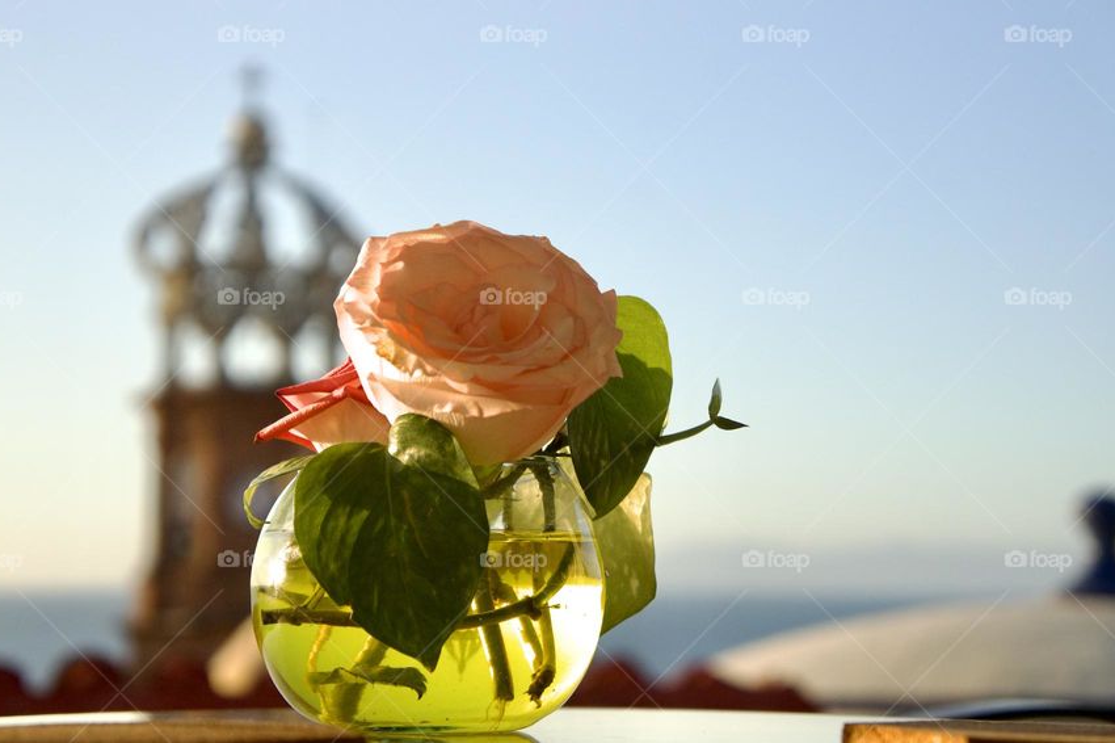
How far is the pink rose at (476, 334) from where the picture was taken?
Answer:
57.2 cm
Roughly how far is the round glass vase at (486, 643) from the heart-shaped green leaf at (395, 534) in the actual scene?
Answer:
5.4 cm
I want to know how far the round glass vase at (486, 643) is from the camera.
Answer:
59.1 cm
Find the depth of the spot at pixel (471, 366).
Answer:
56.4 cm
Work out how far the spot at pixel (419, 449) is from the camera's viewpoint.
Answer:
56.5 cm
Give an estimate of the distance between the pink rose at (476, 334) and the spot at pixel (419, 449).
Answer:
3.7 cm
